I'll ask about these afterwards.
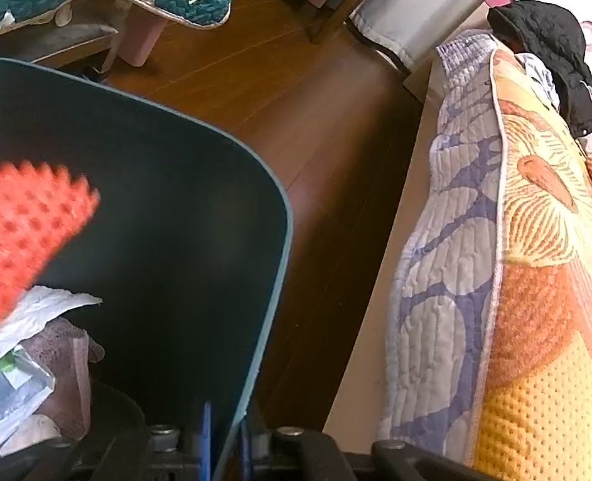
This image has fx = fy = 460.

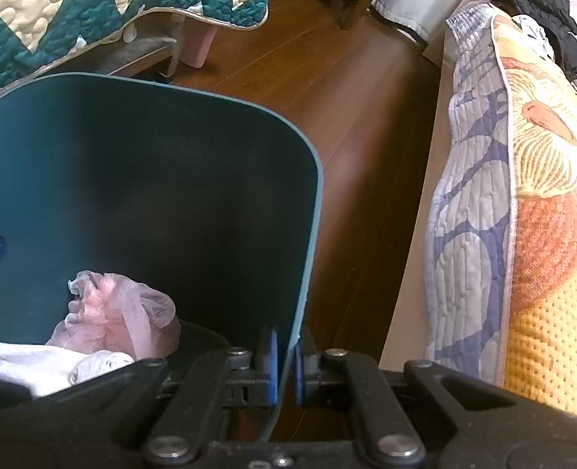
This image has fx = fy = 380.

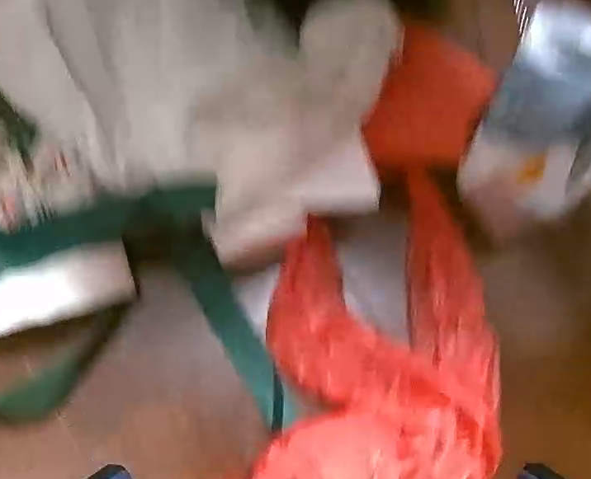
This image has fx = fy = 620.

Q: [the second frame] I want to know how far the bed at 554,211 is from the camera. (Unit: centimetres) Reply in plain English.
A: 22.6 centimetres from the camera.
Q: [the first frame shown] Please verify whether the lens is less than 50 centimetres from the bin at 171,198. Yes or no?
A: yes
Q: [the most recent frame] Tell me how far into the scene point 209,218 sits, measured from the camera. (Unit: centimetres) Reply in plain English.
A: It's 23.6 centimetres away.
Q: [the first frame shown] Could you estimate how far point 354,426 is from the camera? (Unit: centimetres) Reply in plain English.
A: 30.9 centimetres, roughly.
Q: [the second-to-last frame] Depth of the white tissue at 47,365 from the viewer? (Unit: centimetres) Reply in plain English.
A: Its depth is about 23.5 centimetres.
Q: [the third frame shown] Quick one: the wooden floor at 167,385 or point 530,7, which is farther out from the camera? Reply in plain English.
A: That's point 530,7.
